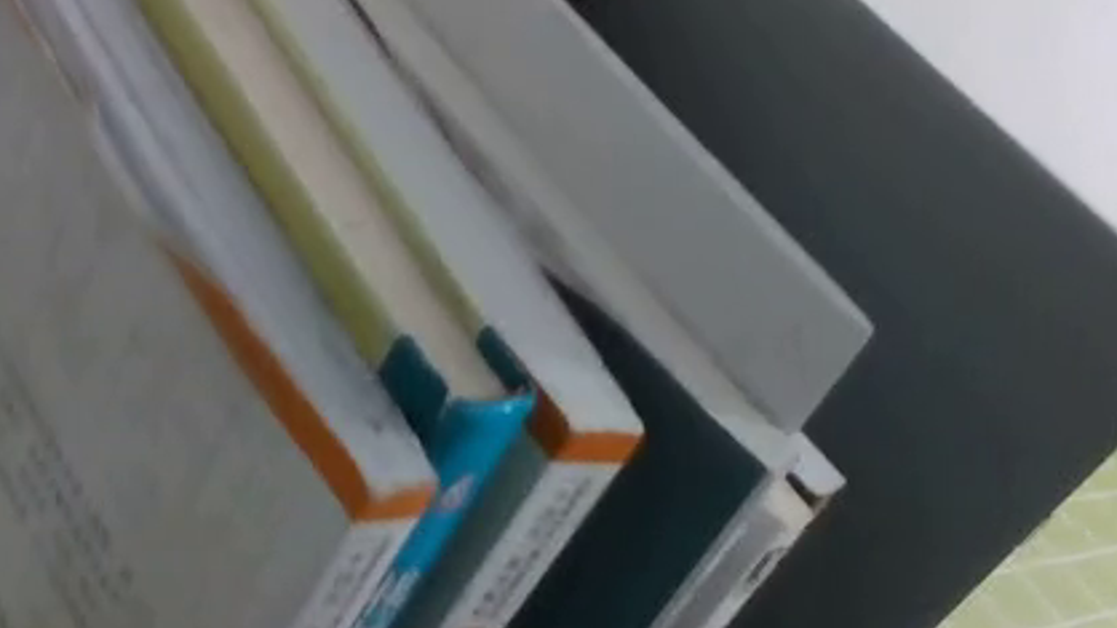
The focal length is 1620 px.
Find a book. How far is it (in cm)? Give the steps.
Pixel: (690, 231)
Endpoints: (513, 131), (602, 46)
Apparent size = sqrt((602 - 513)^2 + (131 - 46)^2) = 123 px
Physical size: about 2.7 cm
Distance from the camera = focal length * physical size / apparent size = 1620 * 2.7 / 123 = 35.6 cm
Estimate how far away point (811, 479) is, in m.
0.330
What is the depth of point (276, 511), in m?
0.252
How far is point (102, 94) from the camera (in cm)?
28.3
